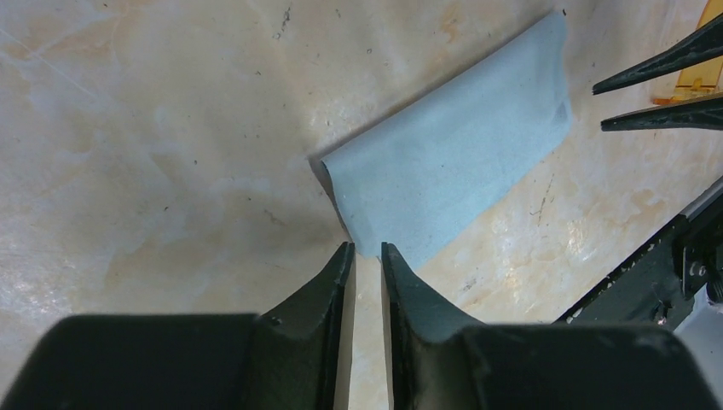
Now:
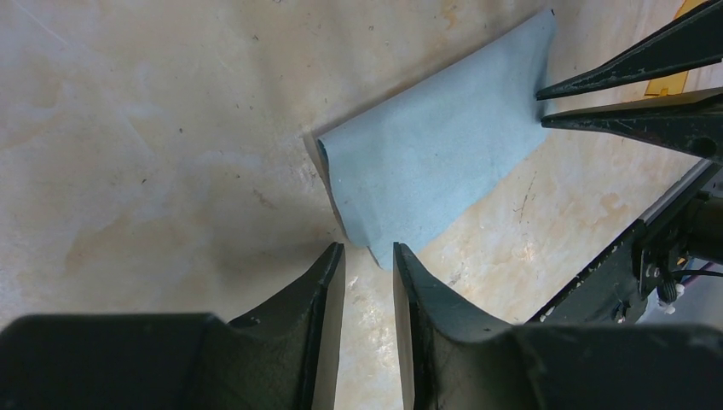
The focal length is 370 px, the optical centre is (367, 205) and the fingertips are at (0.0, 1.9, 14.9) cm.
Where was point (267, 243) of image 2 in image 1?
[279, 258]
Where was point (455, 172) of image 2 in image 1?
[463, 181]
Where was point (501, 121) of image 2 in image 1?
[511, 128]
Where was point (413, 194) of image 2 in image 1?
[420, 205]
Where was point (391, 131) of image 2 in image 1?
[394, 147]
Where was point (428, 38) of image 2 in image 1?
[428, 53]
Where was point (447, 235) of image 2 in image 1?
[458, 242]
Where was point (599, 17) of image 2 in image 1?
[619, 11]
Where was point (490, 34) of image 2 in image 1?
[495, 42]
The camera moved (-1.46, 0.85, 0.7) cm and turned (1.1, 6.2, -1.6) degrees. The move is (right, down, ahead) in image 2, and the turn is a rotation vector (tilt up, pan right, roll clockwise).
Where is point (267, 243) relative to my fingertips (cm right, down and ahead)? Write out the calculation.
Same point in image 1: (279, 258)
Lens distortion: small
Corrected for the turn = (279, 258) rotated by (-1.1, -6.2, 1.6) degrees = (233, 264)
Shift in x = 233 − 267 = -34 px
Pixels from centre = 233 − 367 = -134 px
Depth = (focal length × move right − pixels from centre × move ahead) / shift = (370 × (-1.46) − (-134) × 0.7) / (-34) = (-540.2 − (-93.8)) / (-34) = -446.4 / (-34) = 13.1 cm
Right of the camera = (x − centre x) × depth / focal length = (267 − 367) × 13.1 / 370 = -3.5 cm
Down from the camera = (y − centre y) × depth / focal length = (243 − 205) × 13.1 / 370 = 1.3 cm
From the fingertips = (right, down, depth) − fingertips = (-3.5, 1.3, 13.1) − (0.0, 1.9, 14.9) = (-3.5, -0.6, -1.8) cm
Would closing now pinch that exact spot? maybe
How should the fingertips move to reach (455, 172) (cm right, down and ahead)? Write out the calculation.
Same point in image 1: (463, 181)
Lens distortion: small
Corrected for the turn = (463, 181) rotated by (-1.1, -6.2, 1.6) degrees = (422, 191)
Shift in x = 422 − 455 = -33 px
Pixels from centre = 422 − 367 = 55 px
Depth = (focal length × move right − pixels from centre × move ahead) / shift = (370 × (-1.46) − 55 × 0.7) / (-33) = (-540.2 − 38.5) / (-33) = -578.7 / (-33) = 17.5 cm
Right of the camera = (x − centre x) × depth / focal length = (455 − 367) × 17.5 / 370 = 4.2 cm
Down from the camera = (y − centre y) × depth / focal length = (172 − 205) × 17.5 / 370 = -1.6 cm
From the fingertips = (right, down, depth) − fingertips = (4.2, -1.6, 17.5) − (0.0, 1.9, 14.9) = (4.2, -3.5, 2.6) cm
Would closing now pinch that exact spot? no
